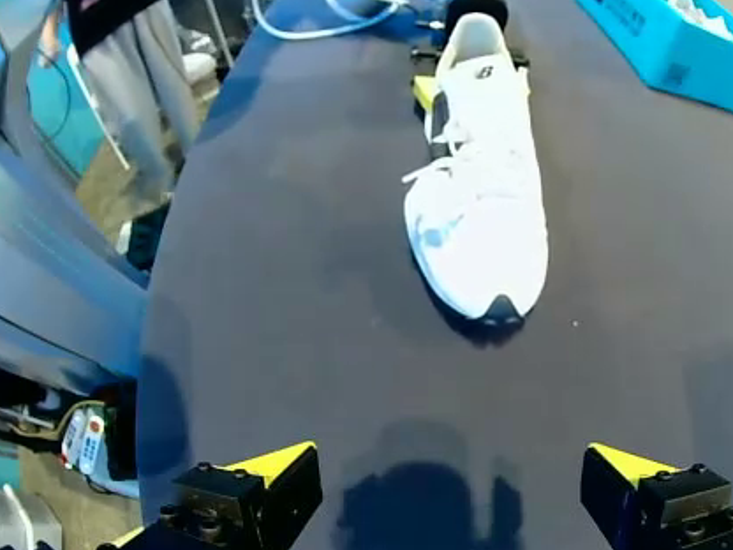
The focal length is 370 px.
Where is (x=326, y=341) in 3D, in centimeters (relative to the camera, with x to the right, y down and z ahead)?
(-3.2, 5.1, 28.9)

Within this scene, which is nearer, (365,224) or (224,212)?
(365,224)

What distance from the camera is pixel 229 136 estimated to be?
42.6 cm

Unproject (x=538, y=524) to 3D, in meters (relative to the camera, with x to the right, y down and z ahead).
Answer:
(0.115, 0.179, 0.200)

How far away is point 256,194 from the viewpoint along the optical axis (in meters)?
0.370

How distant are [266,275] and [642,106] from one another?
0.516m

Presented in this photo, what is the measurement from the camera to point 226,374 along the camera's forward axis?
0.290 meters

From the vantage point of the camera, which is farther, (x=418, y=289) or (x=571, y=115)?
(x=571, y=115)

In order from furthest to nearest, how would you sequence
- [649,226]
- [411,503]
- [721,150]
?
[721,150] > [649,226] > [411,503]

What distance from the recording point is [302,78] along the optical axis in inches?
18.13

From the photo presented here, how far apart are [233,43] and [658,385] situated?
2543mm

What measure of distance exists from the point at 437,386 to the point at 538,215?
14.4 cm

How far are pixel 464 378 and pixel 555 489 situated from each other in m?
0.111

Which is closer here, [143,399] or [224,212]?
[143,399]

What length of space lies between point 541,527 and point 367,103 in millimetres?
459

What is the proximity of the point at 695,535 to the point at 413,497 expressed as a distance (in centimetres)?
21.8

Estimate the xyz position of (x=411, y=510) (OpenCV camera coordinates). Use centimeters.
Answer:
(2.4, 16.5, 22.3)

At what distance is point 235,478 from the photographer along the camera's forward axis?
0.260 feet

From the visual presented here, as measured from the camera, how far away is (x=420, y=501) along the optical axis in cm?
22.5

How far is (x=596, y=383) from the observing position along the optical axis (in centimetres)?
23.7

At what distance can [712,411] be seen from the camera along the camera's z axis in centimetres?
20.0

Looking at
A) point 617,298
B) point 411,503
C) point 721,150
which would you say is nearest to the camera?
point 411,503

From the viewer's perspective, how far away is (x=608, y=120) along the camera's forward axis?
360 mm
